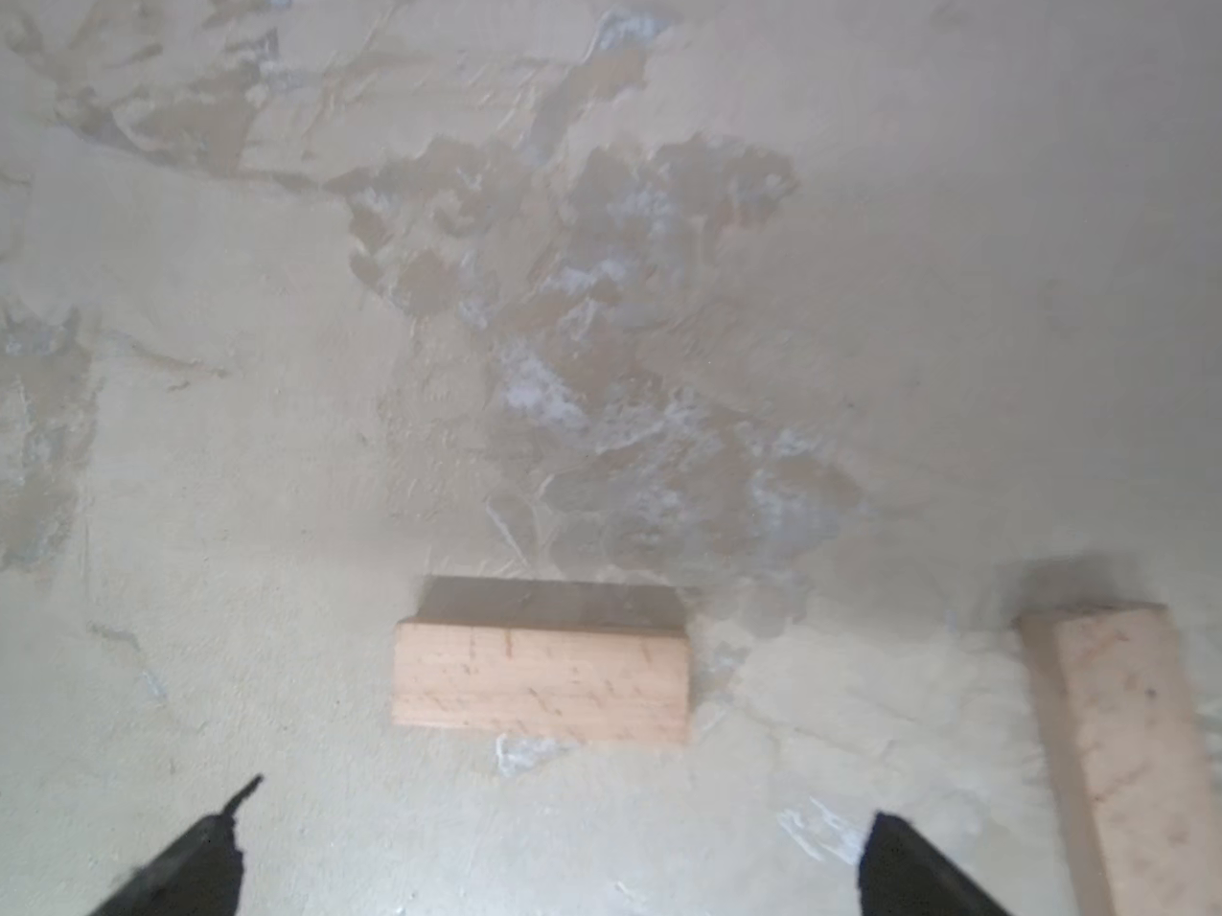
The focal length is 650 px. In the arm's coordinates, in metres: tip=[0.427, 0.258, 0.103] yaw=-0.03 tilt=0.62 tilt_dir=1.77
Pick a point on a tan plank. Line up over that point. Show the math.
Tan plank: pixel (539, 683)
Where the gripper would land: (587, 754)
Offset right in the image ≈ -0.011 m
Offset up in the image ≈ 0.016 m
Image right, in the arm's axes = (cos(yaw), sin(yaw)) = (cos(-0.03), sin(-0.03)) = (1.000, -0.030)
Image up, in the arm's axes = (-sin(yaw), cos(yaw)) = (0.030, 1.000)
Move = offset right · image right + offset up · image up = -0.011 · (1.000, -0.030) + 0.016 · (0.030, 1.000) = (-0.011, 0.016) m
Target = tip + move = (0.427, 0.258) + (-0.011, 0.016) = (0.416, 0.274) m
Length of the move = √((-0.011)² + 0.016²) = 0.019 m
Lined up already (within 0.02 m)? 0.019 < 0.02, so yes
